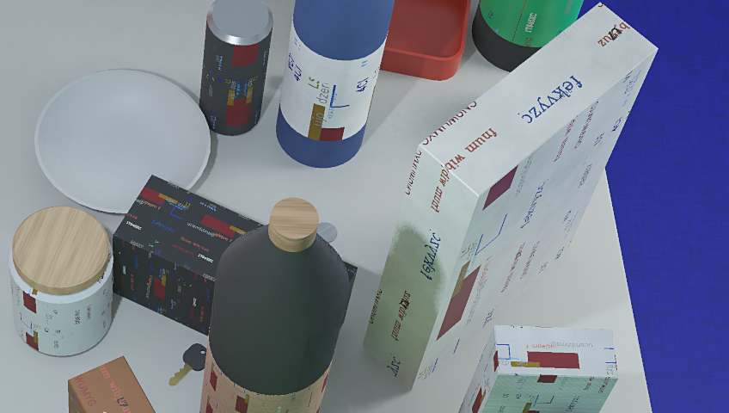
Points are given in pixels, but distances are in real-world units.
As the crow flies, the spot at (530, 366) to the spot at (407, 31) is 0.4m.
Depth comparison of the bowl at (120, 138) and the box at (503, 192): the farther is the bowl.
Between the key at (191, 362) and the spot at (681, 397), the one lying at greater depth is the spot at (681, 397).
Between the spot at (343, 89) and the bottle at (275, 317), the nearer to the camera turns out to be the bottle at (275, 317).
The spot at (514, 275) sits 1.3m from the camera.
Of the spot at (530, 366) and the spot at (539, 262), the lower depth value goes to the spot at (530, 366).
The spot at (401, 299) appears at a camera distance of 1.3m.
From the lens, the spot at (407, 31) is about 1.5m away.
